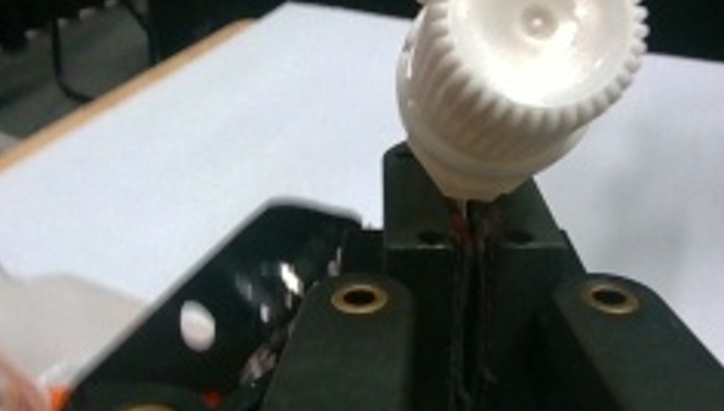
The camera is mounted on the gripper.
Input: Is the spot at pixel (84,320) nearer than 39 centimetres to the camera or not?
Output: yes
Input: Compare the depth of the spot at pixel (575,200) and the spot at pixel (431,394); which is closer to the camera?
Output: the spot at pixel (431,394)
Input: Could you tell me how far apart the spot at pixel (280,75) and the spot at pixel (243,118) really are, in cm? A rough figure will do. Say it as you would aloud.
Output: eight centimetres
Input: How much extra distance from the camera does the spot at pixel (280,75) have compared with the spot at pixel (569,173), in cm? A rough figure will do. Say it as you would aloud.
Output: fourteen centimetres
